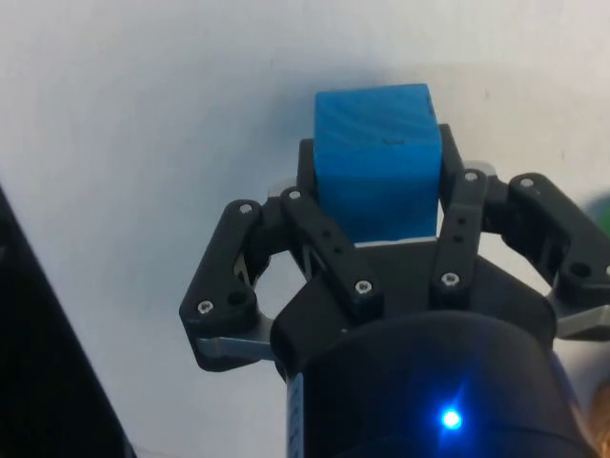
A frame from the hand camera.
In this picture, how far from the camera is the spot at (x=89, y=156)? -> 34.2 cm
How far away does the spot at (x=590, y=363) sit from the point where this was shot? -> 43.4 cm
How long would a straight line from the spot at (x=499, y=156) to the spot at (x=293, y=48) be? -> 12.7 cm
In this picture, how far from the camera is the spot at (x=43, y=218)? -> 37.9 cm
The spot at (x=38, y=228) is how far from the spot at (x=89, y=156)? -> 7.8 cm
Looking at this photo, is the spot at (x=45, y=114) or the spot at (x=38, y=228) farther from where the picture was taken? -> The spot at (x=38, y=228)
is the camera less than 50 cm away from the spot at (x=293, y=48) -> Yes
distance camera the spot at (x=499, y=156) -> 32.0 cm
